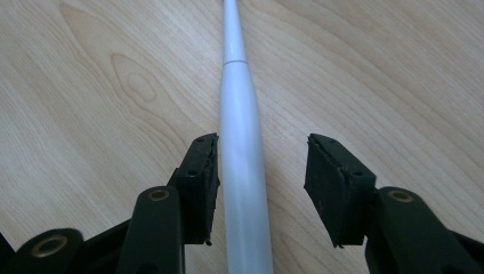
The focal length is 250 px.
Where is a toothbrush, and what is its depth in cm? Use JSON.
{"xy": [249, 251], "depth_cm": 12.8}
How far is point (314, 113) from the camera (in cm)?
16.0
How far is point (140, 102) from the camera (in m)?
0.166
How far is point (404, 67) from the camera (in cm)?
16.1
